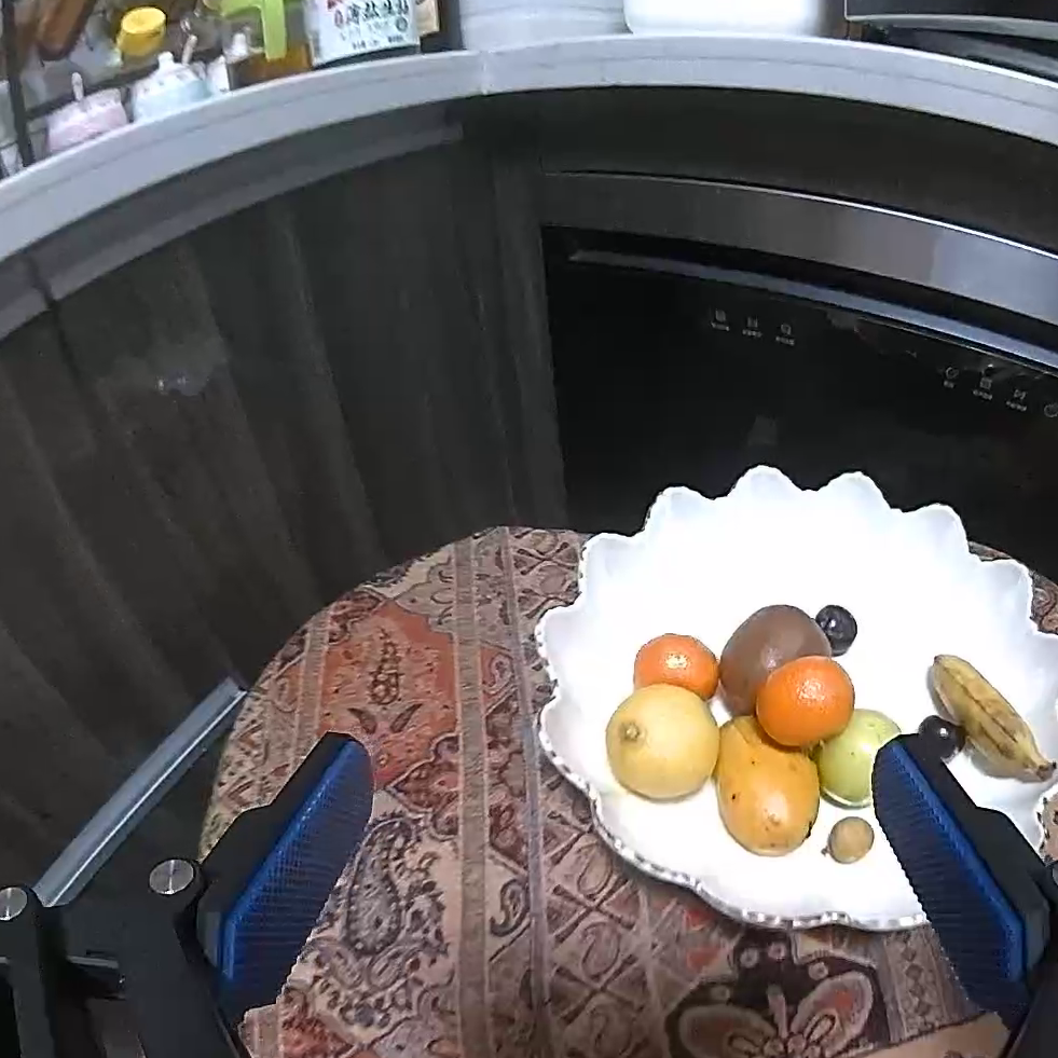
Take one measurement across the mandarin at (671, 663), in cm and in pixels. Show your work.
Physical size ≈ 4.3 cm
Edges: (636, 657), (717, 671)
Size in pixels = √((717 − 636)² + (671 − 657)²) = 82 px
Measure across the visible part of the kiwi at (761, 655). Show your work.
Physical size ≈ 6.0 cm
Edges: (721, 685), (812, 619)
Size in pixels = √((812 − 721)² + (685 − 619)²) = 112 px
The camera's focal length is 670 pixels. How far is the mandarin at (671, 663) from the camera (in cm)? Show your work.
Distance = focal length × physical size ÷ size in pixels = 670 × 4.3 ÷ 82 = 35.1 cm
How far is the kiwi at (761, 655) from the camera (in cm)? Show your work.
Distance = focal length × physical size ÷ size in pixels = 670 × 6.0 ÷ 112 = 35.9 cm
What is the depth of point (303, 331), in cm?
41.7
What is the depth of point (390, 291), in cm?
47.7
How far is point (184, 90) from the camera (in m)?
0.41
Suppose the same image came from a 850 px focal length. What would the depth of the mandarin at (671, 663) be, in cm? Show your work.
Distance = focal length × physical size ÷ size in pixels = 850 × 4.3 ÷ 82 = 44.6 cm
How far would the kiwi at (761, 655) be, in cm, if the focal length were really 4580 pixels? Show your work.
Distance = focal length × physical size ÷ size in pixels = 4580 × 6.0 ÷ 112 = 245.4 cm
